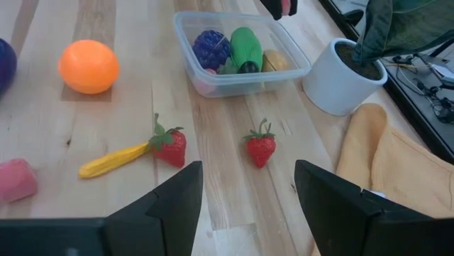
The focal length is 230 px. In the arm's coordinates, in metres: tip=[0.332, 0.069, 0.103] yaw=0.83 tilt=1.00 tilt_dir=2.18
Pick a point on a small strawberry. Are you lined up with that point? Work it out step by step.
Small strawberry: at (260, 144)
Spot straight below the gripper: (195, 224)
Offset right in the image ~ 0.059 m
Offset up in the image ~ 0.081 m
Image right, in the arm's axes = (cos(yaw), sin(yaw)) = (cos(0.83), sin(0.83)) = (0.675, 0.738)
Image up, in the arm's axes = (-sin(yaw), cos(yaw)) = (-0.738, 0.675)
Move = offset right * image right + offset up * image up = 0.059 * (0.675, 0.738) + 0.081 * (-0.738, 0.675) = (-0.020, 0.098) m
New position = tip + move = (0.332, 0.069) + (-0.020, 0.098) = (0.312, 0.167) m
Length of the move = sqrt((-0.020)**2 + 0.098**2) = 0.100 m
Lined up (within 0.02 m)? 0.100 >= 0.02, so no
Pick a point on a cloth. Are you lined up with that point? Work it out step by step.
Cloth: at (386, 163)
Spot straight below the gripper: (195, 224)
Offset right in the image ~ 0.250 m
Offset up in the image ~ 0.090 m
Image right, in the arm's axes = (cos(yaw), sin(yaw)) = (cos(0.83), sin(0.83)) = (0.675, 0.738)
Image up, in the arm's axes = (-sin(yaw), cos(yaw)) = (-0.738, 0.675)
Move = offset right * image right + offset up * image up = 0.250 * (0.675, 0.738) + 0.090 * (-0.738, 0.675) = (0.102, 0.245) m
New position = tip + move = (0.332, 0.069) + (0.102, 0.245) = (0.434, 0.314) m
Length of the move = sqrt(0.102**2 + 0.245**2) = 0.265 m
Lined up (within 0.02 m)? 0.265 >= 0.02, so no
